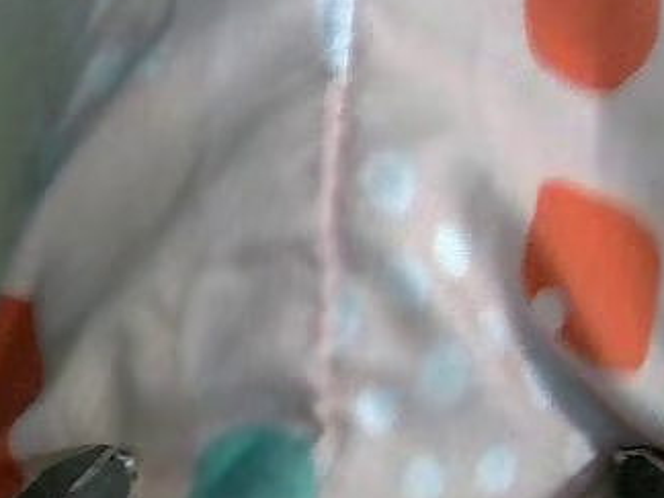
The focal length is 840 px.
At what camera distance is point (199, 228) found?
10.5cm

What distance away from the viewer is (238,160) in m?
0.104

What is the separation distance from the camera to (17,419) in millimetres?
115

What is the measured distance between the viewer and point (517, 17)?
0.110 metres

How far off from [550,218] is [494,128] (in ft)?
0.042

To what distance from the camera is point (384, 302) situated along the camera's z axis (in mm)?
97

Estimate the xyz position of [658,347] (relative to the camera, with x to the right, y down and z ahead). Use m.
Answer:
(0.040, 0.012, 0.102)

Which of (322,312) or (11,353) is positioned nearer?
(322,312)

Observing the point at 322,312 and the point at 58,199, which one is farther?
the point at 58,199

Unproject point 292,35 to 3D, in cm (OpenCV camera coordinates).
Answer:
(-0.5, -2.6, 10.6)

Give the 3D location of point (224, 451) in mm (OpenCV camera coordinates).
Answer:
(-13, 24, 98)

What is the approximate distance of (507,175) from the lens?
0.103 m

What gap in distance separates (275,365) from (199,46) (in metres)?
0.046

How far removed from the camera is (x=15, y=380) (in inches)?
4.74

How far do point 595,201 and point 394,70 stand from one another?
0.029 m

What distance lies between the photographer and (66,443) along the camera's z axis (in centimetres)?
10.9

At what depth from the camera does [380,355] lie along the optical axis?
3.82 inches

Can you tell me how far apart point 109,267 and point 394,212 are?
4.1 centimetres

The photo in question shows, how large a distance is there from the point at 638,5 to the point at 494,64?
0.020 m
